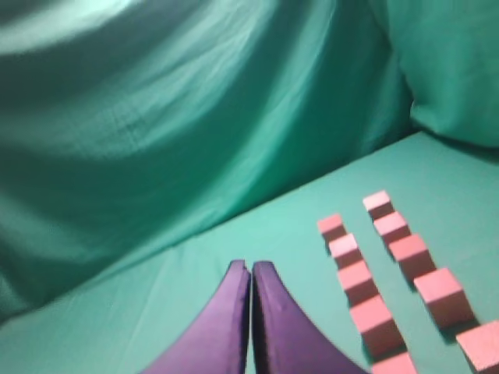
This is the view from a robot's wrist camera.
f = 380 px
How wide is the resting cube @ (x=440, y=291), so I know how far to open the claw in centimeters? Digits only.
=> 3.0
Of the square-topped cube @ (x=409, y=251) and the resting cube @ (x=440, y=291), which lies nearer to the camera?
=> resting cube
